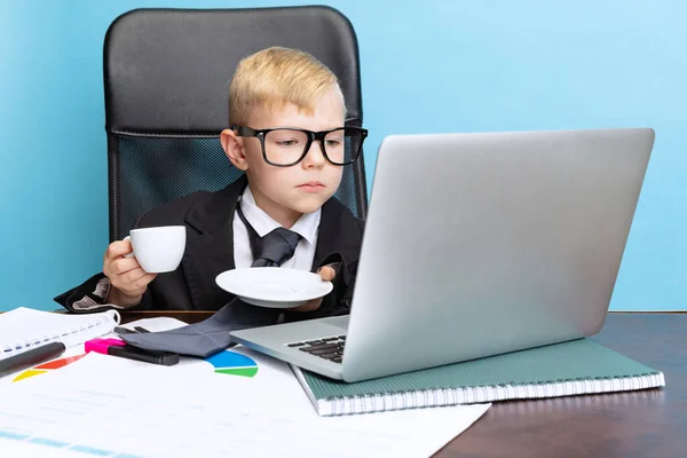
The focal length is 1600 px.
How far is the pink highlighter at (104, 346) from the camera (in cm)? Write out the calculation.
Edge pixels: (84, 344), (125, 344)
True span across the view ≈ 4.8 cm
Span in pixels = 125 - 84 = 41 px
Depth = focal length · true span / span in pixels = 1600 · 4.8 / 41 = 187.3 cm
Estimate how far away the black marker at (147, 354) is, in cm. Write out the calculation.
Edge pixels: (107, 349), (178, 361)
True span across the view ≈ 8.1 cm
Span in pixels = √((178 - 107)² + (361 - 349)²) = 72 px
Depth = focal length · true span / span in pixels = 1600 · 8.1 / 72 = 180.0 cm
